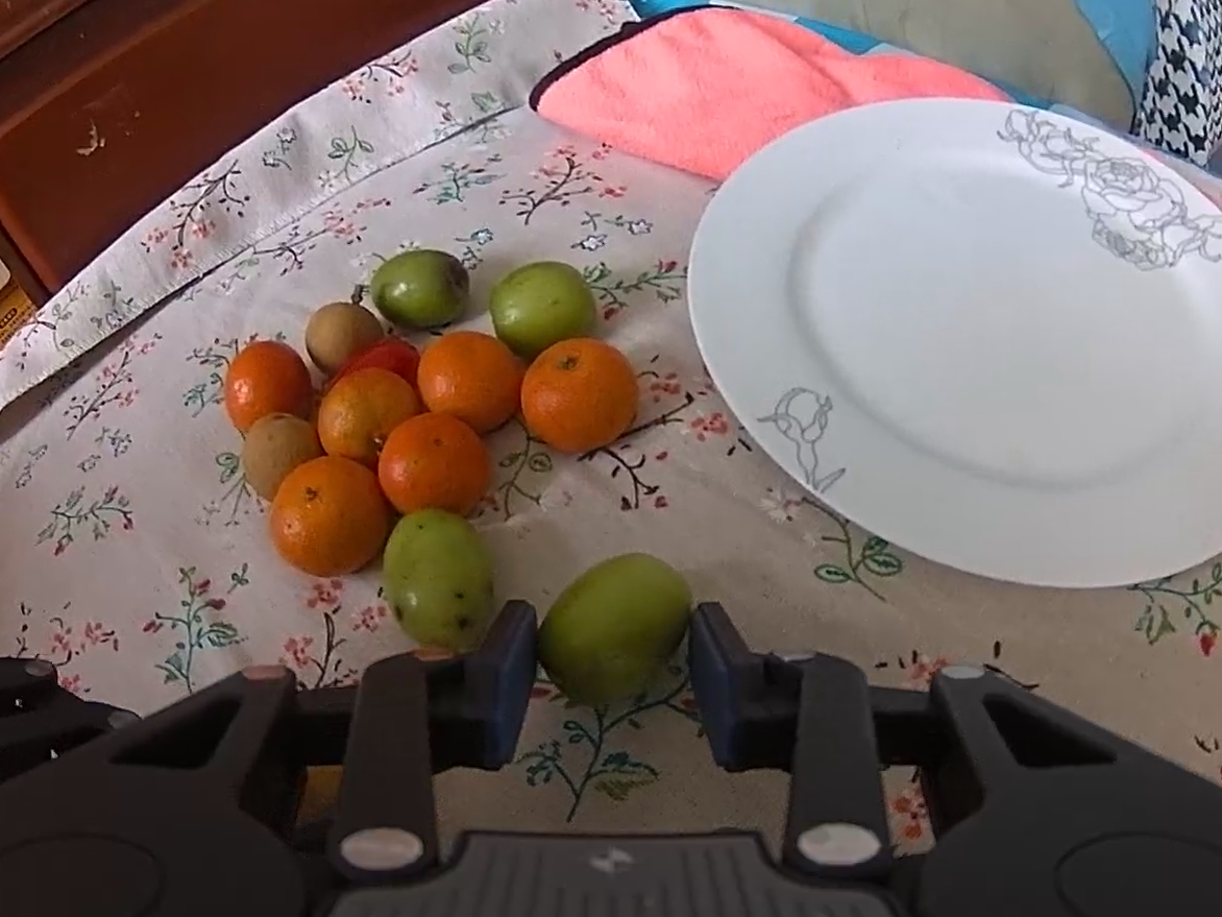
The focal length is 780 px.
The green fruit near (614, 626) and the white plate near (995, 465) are eleven centimetres apart.
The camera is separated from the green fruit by fourteen centimetres.
